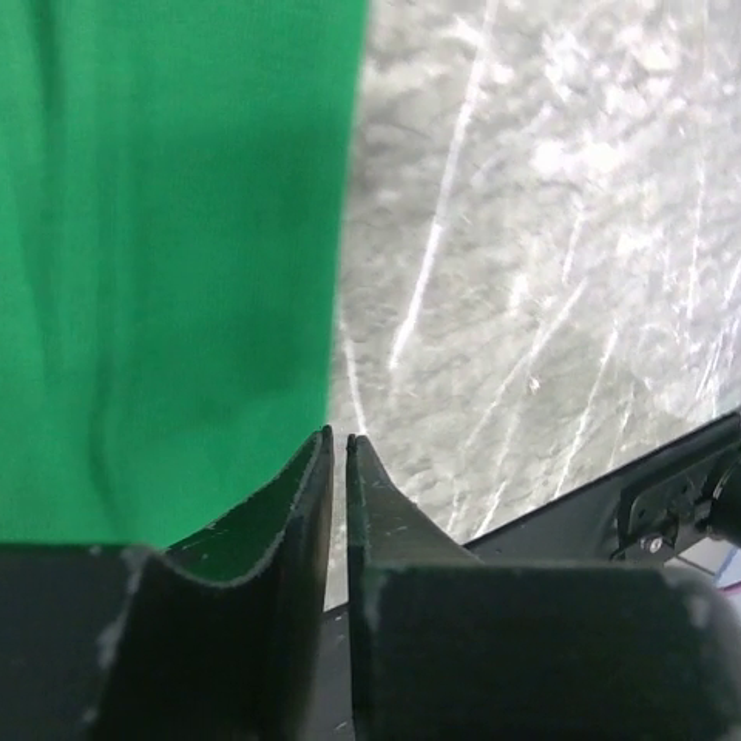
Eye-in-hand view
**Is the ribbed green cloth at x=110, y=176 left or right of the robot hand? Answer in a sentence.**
The lateral correction needed for the ribbed green cloth at x=110, y=176 is to the left.

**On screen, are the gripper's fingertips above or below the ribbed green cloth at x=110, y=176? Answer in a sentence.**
The gripper's fingertips appear below the ribbed green cloth at x=110, y=176 in the photo.

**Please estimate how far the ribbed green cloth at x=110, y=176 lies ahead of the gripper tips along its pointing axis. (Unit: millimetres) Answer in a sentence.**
Depth-wise, along the approach, the ribbed green cloth at x=110, y=176 lies in front of the fingers by 62 millimetres.

